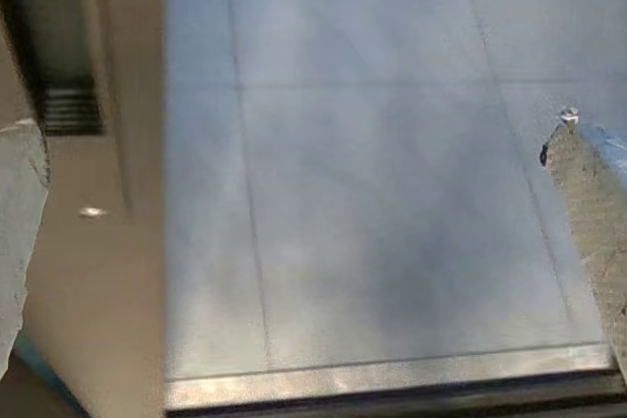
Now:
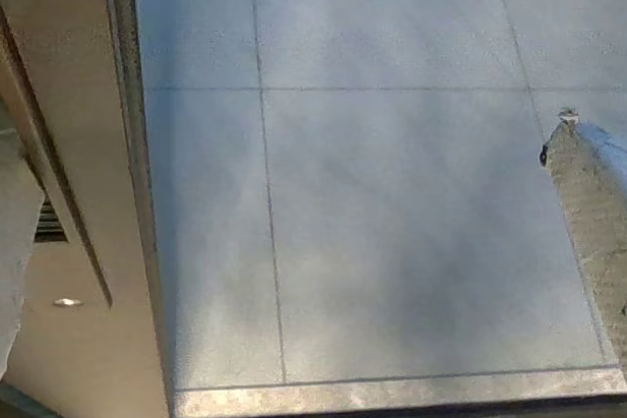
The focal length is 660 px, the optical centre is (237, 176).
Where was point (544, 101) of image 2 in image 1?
[511, 93]
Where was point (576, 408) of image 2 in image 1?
[551, 384]
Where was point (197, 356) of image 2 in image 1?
[184, 346]
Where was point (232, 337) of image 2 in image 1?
[217, 326]
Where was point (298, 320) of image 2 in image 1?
[281, 308]
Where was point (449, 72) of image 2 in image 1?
[420, 67]
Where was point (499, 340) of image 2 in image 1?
[476, 321]
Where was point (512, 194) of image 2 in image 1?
[484, 182]
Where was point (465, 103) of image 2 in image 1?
[436, 96]
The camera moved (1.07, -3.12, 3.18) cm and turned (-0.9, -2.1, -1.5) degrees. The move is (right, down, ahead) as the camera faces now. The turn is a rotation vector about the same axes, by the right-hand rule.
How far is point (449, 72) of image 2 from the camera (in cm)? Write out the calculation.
Same point in image 1: (420, 67)
Lens distortion: small
Corrected for the turn = (420, 67) rotated by (0.9, 2.1, 1.5) degrees = (450, 60)
Parallax in y = 60 - 72 = -12 px
Pixels from centre = 60 - 176 = -116 px
Depth = (focal length * move down - pixels from centre * move ahead) / parallax = (660 * (-3.12) - (-116) * 3.18) / (-12) = (-2059.2 - (-368.88)) / (-12) = -1690.32 / (-12) = 140.9 cm
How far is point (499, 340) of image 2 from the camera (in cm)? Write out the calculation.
Same point in image 1: (476, 321)
Lens distortion: small
Corrected for the turn = (476, 321) rotated by (0.9, 2.1, 1.5) degrees = (499, 319)
Parallax in y = 319 - 340 = -21 px
Pixels from centre = 319 - 176 = 143 px
Depth = (focal length * move down - pixels from centre * move ahead) / parallax = (660 * (-3.12) - 143 * 3.18) / (-21) = (-2059.2 - 454.74) / (-21) = -2513.94 / (-21) = 119.7 cm
